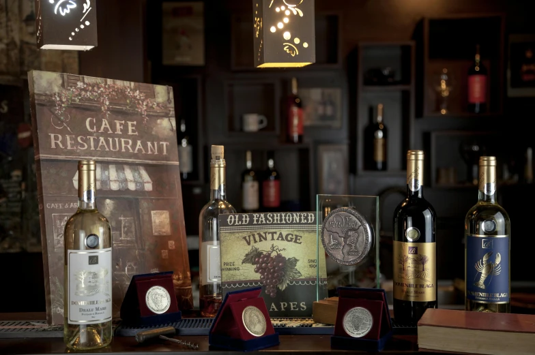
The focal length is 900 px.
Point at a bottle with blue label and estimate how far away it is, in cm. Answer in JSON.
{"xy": [488, 248], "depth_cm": 158.3}
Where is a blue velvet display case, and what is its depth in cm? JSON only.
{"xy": [235, 326], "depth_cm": 148.8}
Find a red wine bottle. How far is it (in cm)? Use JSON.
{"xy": [477, 85], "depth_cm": 378.5}
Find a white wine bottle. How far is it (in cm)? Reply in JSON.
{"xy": [87, 269], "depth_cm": 149.6}
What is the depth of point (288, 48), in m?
1.607
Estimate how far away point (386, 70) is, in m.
3.817
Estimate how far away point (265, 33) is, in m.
1.601
